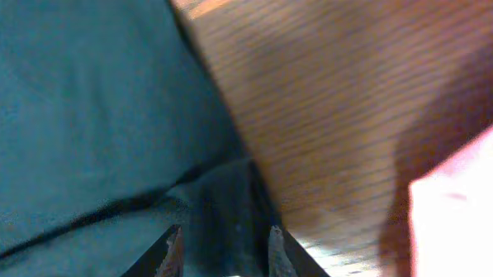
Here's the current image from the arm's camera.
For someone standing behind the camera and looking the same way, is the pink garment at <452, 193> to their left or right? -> Right
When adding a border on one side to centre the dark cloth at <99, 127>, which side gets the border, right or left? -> Left
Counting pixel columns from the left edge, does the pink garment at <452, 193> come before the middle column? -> No
